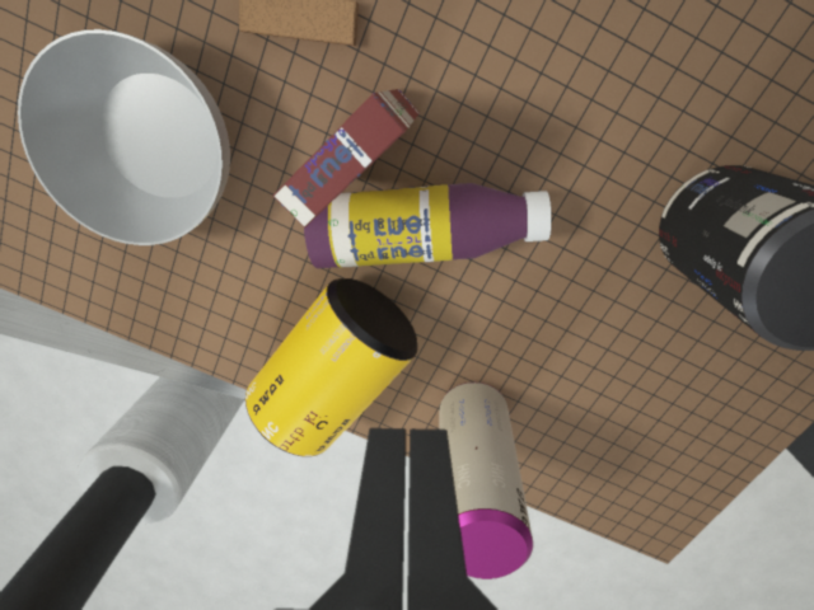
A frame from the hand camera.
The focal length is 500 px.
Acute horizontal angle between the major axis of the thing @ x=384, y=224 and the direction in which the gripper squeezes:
6°
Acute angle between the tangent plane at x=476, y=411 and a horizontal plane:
90°
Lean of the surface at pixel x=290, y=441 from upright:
82°
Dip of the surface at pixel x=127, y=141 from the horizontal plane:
0°
